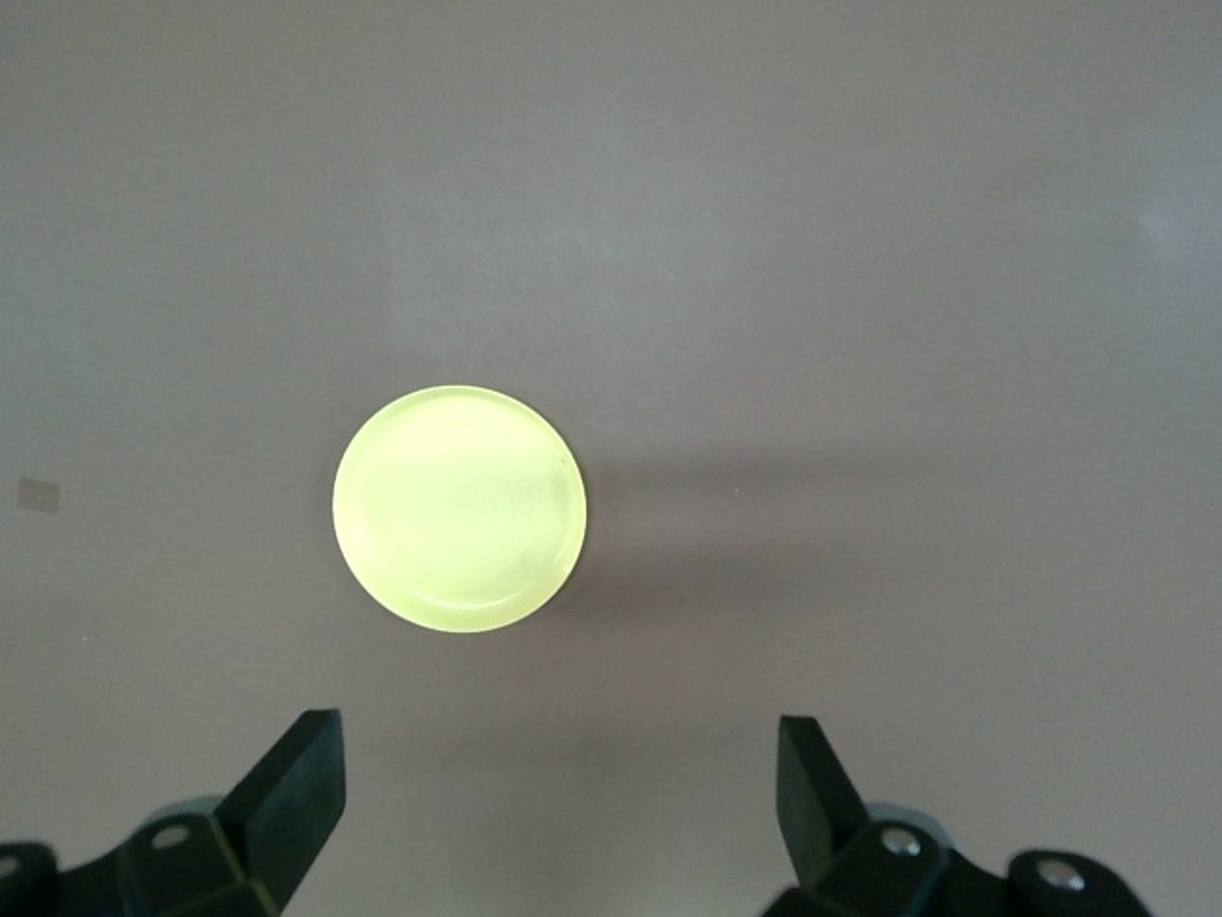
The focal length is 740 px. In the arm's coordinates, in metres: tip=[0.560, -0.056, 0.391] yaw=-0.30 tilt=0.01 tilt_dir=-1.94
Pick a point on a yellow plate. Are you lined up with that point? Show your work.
Yellow plate: pixel (461, 495)
Where the gripper would land: (596, 473)
Gap right in the picture ≈ -0.101 m
Gap up in the picture ≈ -0.015 m
Picture right, in the arm's axes = (cos(yaw), sin(yaw)) = (cos(-0.30), sin(-0.30)) = (0.955, -0.296)
Picture up, in the arm's axes = (-sin(yaw), cos(yaw)) = (0.296, 0.955)
Move = gap right × picture right + gap up × picture up = -0.101 × (0.955, -0.296) + (-0.015) × (0.296, 0.955) = (-0.101, 0.016) m
New position = tip + move = (0.560, -0.056) + (-0.101, 0.016) = (0.459, -0.040) m
Distance to move = √((-0.101)² + 0.016²) = 0.102 m
Lined up (within 0.02 m)? 0.102 ≥ 0.02, so no
